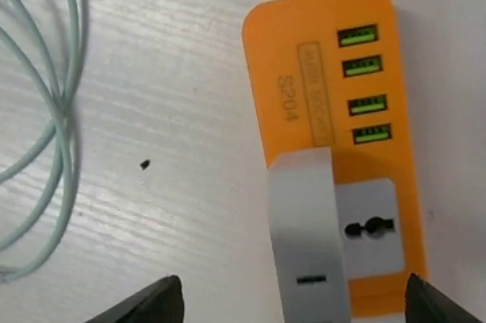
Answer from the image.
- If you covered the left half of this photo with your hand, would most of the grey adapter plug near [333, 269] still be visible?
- yes
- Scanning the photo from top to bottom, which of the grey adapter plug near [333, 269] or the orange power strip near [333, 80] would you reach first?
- the orange power strip
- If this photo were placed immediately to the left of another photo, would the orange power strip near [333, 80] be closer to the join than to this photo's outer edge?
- yes
